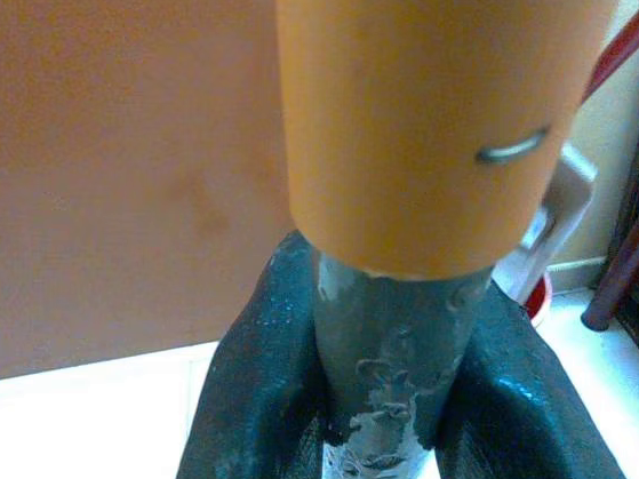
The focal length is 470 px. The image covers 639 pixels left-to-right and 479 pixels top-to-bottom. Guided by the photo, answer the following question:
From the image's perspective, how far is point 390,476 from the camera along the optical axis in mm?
76

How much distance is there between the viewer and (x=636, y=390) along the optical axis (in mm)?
821

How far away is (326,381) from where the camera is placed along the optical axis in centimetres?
6.6

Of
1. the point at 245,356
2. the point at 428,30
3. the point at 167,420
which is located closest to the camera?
the point at 428,30

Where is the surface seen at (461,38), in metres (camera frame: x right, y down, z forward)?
(0.012, -0.017, 0.039)

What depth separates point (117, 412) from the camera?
836 mm

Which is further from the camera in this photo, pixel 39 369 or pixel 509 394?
pixel 39 369

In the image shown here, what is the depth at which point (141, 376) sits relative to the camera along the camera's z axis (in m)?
0.877

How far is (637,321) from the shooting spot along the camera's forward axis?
0.882 meters

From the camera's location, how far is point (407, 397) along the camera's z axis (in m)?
0.061

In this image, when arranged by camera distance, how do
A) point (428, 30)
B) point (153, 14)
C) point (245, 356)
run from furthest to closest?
point (153, 14), point (245, 356), point (428, 30)

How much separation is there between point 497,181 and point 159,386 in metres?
0.911

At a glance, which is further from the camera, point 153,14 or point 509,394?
point 153,14

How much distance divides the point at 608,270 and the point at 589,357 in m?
0.168

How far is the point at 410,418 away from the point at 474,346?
0.013m

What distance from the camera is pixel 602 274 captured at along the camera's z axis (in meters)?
0.918

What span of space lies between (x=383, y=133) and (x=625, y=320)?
3.428ft

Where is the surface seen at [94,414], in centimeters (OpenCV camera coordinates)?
(-39.8, 30.9, 83.7)

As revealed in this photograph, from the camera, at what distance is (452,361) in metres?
0.060

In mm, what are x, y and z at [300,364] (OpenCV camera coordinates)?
(-2, 16, 61)

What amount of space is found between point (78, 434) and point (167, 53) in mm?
661

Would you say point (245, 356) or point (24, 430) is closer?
point (245, 356)

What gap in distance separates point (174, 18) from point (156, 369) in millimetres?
630
